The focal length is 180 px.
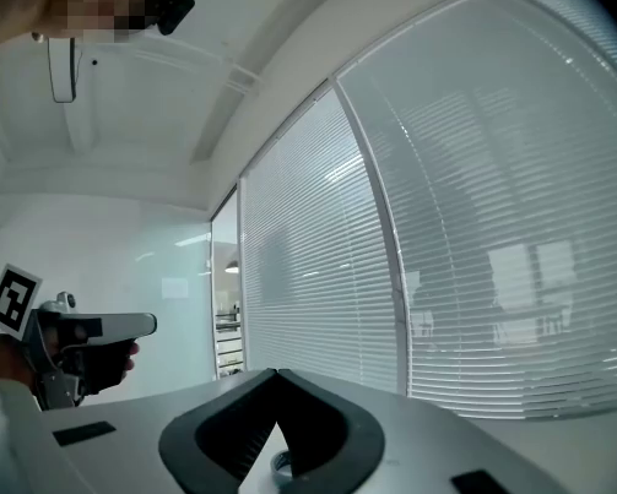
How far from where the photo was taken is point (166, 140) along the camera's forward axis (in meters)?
1.554

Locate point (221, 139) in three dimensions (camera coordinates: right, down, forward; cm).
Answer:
(-93.1, -123.6, 181.6)

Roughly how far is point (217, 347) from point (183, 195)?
1.576m

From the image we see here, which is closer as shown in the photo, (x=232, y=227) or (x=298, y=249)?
(x=298, y=249)

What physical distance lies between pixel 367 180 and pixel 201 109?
71.21 inches

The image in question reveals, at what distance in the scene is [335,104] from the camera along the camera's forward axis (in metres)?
0.809

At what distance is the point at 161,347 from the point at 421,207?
1.872m

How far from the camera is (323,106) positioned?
2.833 ft

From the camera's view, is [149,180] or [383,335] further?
[149,180]

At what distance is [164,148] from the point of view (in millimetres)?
1629

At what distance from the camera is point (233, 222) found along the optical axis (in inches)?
61.63

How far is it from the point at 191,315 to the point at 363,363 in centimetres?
146.7

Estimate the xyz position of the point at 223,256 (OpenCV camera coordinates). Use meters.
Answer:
(-0.843, 0.086, 1.728)

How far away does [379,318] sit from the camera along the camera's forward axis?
22.52 inches

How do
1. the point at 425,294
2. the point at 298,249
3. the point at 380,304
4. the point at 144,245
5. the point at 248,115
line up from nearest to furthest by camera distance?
the point at 425,294, the point at 380,304, the point at 298,249, the point at 144,245, the point at 248,115

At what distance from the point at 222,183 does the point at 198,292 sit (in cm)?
103.3

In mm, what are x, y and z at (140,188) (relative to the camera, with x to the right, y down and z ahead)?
(-1597, -634, 1362)

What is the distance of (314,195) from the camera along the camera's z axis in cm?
84.1

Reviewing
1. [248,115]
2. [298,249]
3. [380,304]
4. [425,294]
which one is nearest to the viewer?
[425,294]

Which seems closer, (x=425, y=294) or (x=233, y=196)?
(x=425, y=294)

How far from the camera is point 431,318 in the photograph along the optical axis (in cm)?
47.3

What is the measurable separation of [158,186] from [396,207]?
2.054 metres

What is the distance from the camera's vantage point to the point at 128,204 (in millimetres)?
1201
